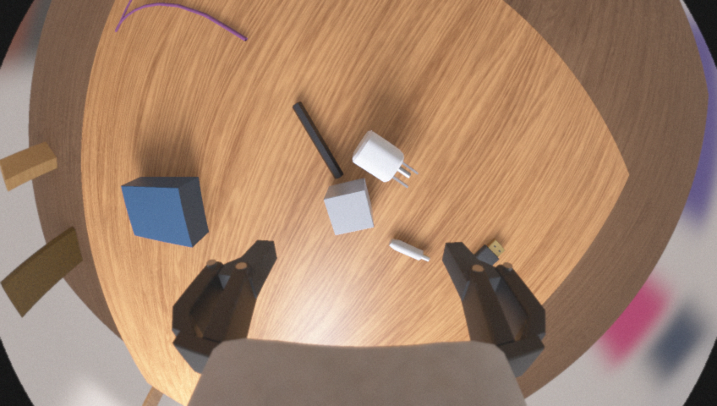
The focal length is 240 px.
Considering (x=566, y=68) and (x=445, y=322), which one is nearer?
(x=566, y=68)

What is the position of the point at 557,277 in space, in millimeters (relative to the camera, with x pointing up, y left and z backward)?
(-107, -288, -248)

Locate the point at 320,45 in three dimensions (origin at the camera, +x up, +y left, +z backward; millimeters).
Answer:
(126, 31, -159)

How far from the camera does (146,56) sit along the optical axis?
14.9cm

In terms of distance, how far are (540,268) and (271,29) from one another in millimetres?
397

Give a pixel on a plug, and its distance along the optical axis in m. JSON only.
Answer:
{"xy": [380, 158], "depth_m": 0.157}

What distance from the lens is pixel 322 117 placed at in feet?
0.598

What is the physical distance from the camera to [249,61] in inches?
6.40

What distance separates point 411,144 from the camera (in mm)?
189

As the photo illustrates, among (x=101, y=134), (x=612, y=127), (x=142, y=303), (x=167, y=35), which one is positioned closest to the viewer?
(x=167, y=35)

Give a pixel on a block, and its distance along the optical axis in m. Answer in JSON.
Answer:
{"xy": [349, 206], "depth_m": 0.177}

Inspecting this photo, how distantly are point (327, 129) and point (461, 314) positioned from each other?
26.9 centimetres

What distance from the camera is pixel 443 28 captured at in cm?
15.0

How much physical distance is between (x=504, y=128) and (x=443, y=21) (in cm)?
10.8

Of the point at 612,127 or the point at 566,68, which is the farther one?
the point at 612,127

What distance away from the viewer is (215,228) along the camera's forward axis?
0.733ft

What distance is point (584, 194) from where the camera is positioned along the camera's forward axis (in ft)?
0.657

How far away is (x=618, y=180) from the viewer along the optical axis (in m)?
0.190

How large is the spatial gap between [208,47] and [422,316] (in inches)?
14.69
